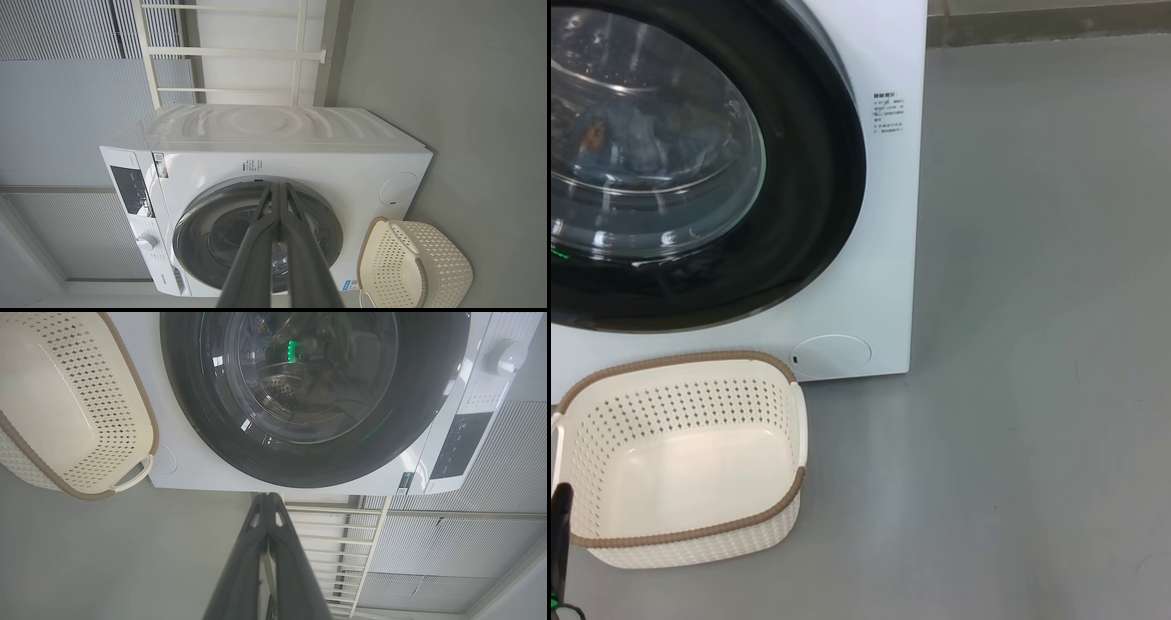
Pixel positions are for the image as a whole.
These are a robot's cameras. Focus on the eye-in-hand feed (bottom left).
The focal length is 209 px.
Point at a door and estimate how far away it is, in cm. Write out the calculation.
Position in the image: (410, 407)
Opposite edges: (177, 399), (444, 399)
Size in the image = 444 - 177 = 267 px
Actual size: about 44.3 cm
Depth = focal length * actual size / size in the image = 209 * 44.3 / 267 = 34.7 cm
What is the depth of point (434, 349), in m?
0.291
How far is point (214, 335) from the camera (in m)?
0.331
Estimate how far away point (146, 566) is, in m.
0.574
